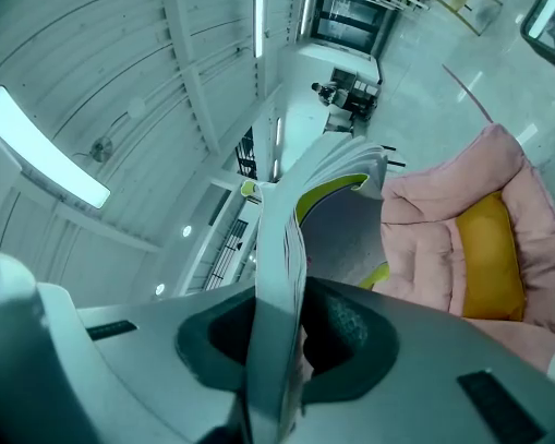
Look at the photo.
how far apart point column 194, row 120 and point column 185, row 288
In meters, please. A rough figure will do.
~2.41 m
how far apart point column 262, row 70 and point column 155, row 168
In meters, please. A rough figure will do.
~3.17 m
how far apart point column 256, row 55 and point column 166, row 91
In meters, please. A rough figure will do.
~1.67 m
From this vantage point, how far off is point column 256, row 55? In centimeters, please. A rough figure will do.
~195 cm
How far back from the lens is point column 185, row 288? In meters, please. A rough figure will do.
~1.80 m
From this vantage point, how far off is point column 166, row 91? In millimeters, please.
~1453 mm
